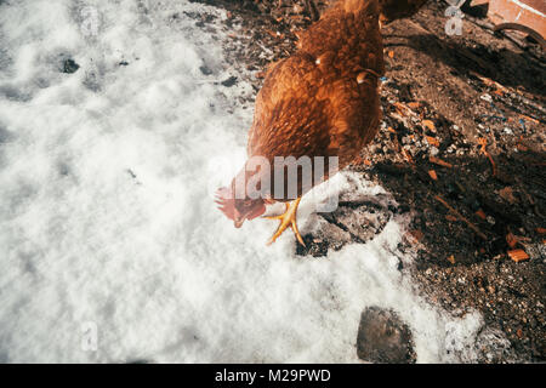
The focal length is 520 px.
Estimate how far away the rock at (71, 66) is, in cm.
93.6
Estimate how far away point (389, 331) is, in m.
0.780
